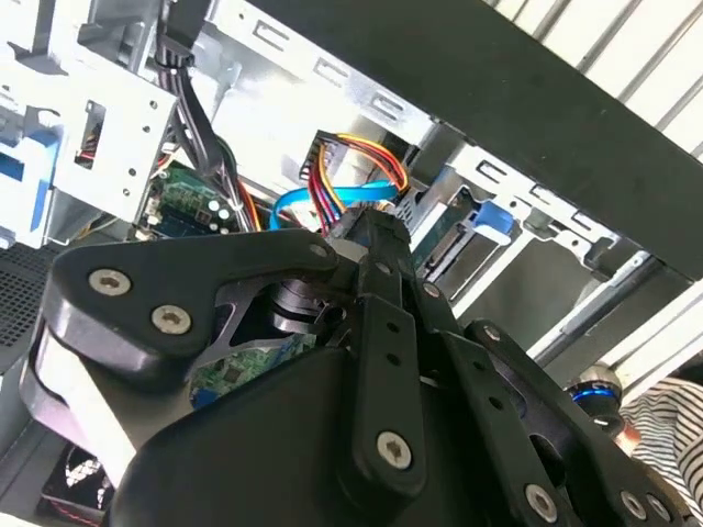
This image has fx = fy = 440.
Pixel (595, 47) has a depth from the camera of 297 mm.
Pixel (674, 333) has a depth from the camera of 424 mm.
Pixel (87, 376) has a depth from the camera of 65 mm.
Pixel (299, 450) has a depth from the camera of 64 mm.
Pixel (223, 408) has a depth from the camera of 65 mm.
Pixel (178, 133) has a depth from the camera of 221 mm.
